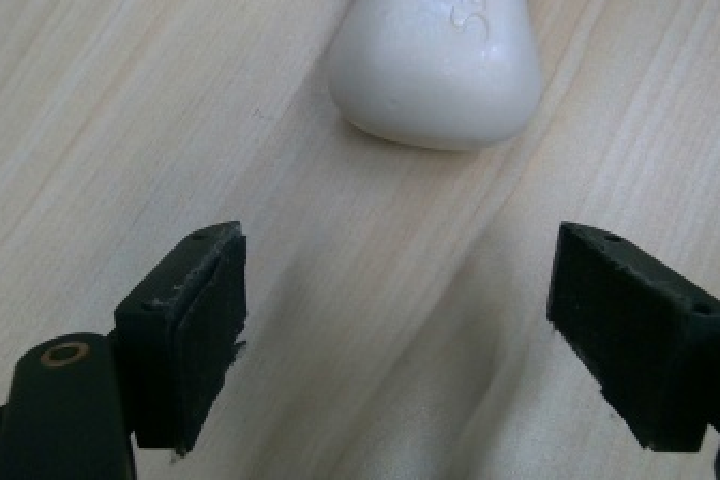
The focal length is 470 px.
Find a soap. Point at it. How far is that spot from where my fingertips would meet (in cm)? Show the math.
Where the fingertips would meet: at (400, 249), depth ≈ 11.2 cm
Soap: at (438, 56), depth ≈ 10.4 cm
Forward = object depth − fingertip depth = 10.4 − 11.2 = -0.8 cm
Right of the fingertips ≈ 0.8 cm
Down from the fingertips ≈ -4.4 cm
Straight-line distance = √(forward² + right² + down²) = √((-0.8)² + 0.8² + (-4.4)²) = 4.5 cm
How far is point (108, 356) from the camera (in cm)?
6.3
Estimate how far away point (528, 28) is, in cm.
11.1
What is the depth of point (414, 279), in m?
0.12
